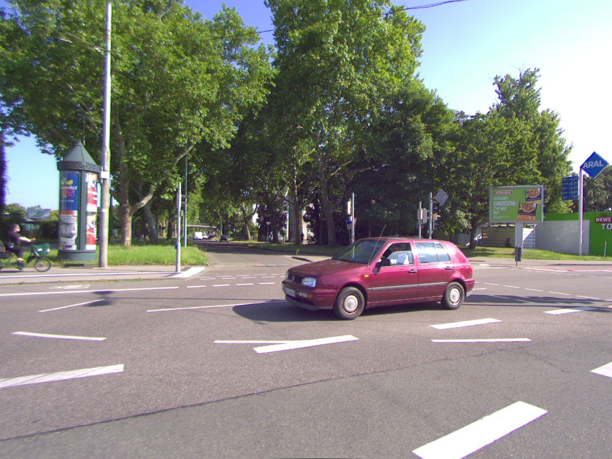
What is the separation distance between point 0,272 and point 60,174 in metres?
5.52

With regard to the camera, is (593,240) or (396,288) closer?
(396,288)

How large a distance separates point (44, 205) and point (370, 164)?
58.4 metres

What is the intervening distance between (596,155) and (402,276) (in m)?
30.4

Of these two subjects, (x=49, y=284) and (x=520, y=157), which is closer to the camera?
(x=49, y=284)

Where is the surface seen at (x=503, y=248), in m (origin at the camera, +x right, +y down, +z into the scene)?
(16.47, 1.49, 30.88)

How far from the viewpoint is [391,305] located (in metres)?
6.91

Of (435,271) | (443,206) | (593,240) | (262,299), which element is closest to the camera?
(435,271)

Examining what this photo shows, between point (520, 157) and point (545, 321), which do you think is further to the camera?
point (520, 157)

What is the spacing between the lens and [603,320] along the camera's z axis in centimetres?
633

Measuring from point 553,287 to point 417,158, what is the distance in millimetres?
26264

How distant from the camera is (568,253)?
1106 inches

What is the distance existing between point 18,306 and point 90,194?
39.0ft

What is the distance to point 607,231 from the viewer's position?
30.6m

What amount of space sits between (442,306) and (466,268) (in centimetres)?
94

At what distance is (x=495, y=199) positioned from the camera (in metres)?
30.4

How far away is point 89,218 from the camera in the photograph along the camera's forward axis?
17697mm

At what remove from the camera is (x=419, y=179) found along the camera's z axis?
1186 inches

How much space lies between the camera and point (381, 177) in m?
32.2

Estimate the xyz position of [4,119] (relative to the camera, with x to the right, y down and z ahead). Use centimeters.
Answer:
(-1829, -642, 2361)

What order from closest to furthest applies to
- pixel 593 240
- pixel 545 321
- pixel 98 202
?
pixel 545 321 < pixel 98 202 < pixel 593 240

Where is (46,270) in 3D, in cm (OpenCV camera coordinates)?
(-928, 140, 1383)

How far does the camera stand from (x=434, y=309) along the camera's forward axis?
715cm
